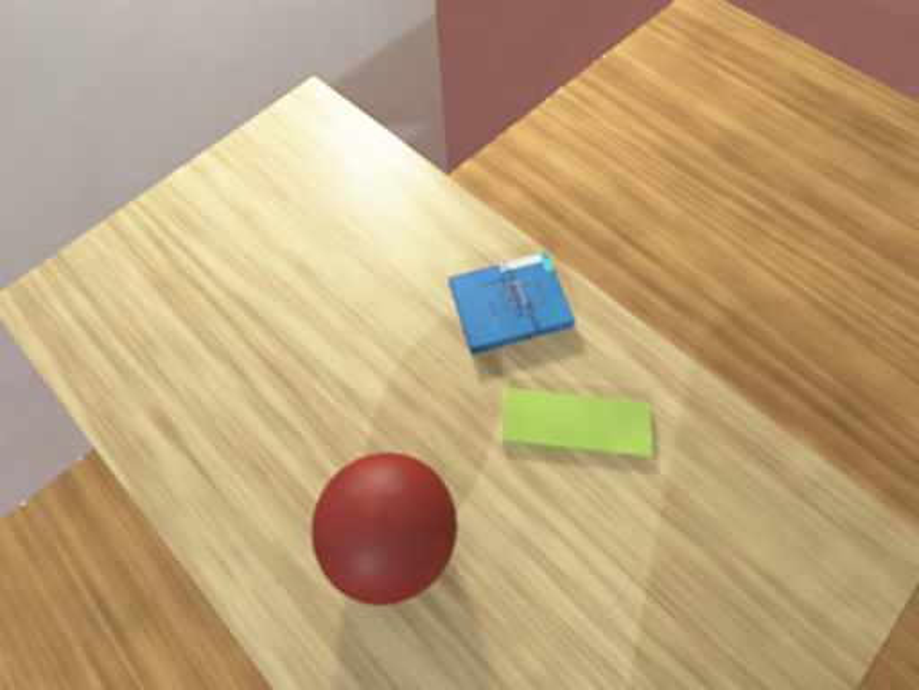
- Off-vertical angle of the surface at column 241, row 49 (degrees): 0
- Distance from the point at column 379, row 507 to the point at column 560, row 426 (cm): 11.7
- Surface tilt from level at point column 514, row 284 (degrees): 0
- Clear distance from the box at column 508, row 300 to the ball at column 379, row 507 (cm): 7.6
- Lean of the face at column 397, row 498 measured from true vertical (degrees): 68
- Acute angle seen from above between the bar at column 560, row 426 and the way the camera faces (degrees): 79
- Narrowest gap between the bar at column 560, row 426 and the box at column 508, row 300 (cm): 2.7
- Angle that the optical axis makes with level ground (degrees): 66
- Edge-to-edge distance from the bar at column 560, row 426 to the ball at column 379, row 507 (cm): 4.5
